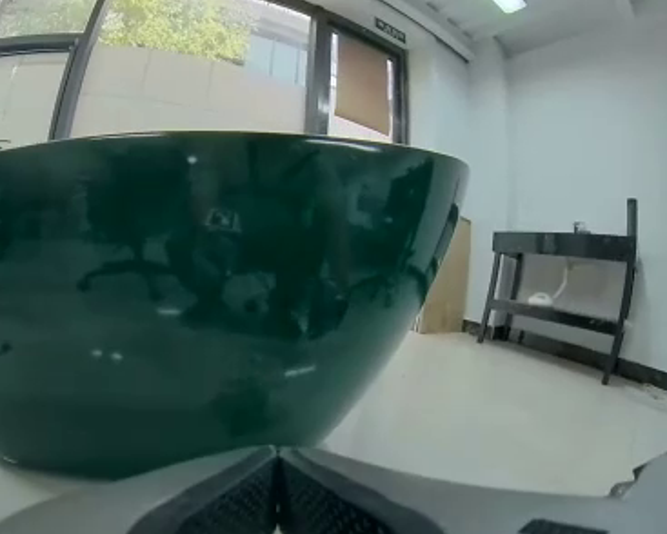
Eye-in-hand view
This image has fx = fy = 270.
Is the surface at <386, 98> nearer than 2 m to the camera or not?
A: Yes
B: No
B
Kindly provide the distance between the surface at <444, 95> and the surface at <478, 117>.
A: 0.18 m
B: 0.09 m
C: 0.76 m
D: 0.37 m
C
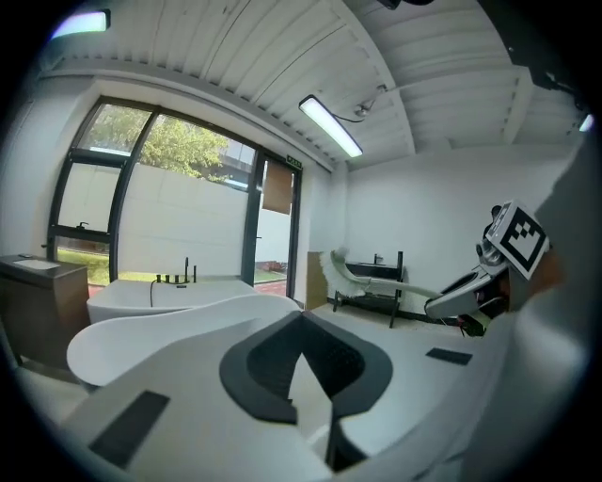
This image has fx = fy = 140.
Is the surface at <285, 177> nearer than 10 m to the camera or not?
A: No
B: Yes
B
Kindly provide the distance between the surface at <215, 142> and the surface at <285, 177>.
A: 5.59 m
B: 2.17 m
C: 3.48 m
B
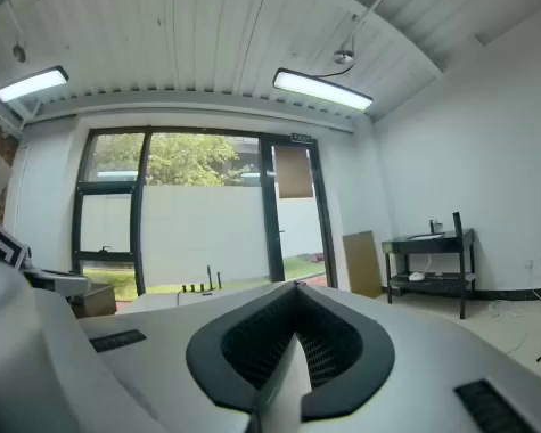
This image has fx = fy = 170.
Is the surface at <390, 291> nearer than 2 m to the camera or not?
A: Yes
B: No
B
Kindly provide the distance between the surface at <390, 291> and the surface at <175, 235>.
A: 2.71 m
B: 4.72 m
B
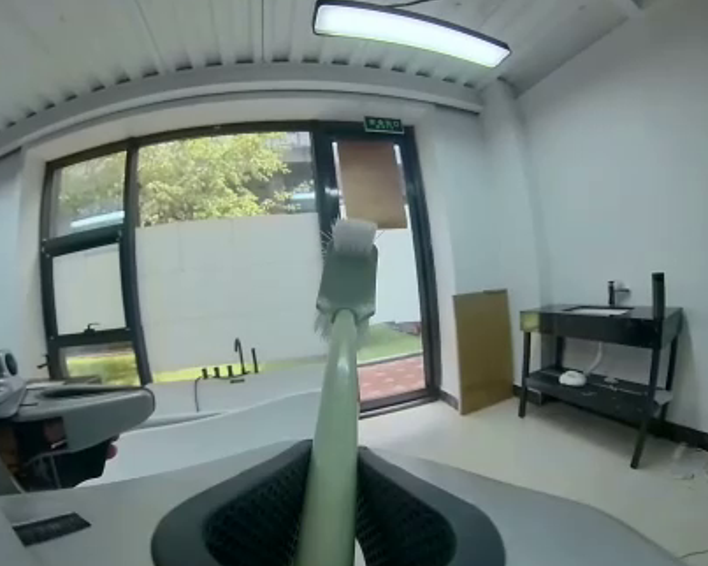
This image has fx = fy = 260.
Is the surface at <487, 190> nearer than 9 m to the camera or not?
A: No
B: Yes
B
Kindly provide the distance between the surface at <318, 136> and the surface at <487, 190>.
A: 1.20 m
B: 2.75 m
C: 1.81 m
B
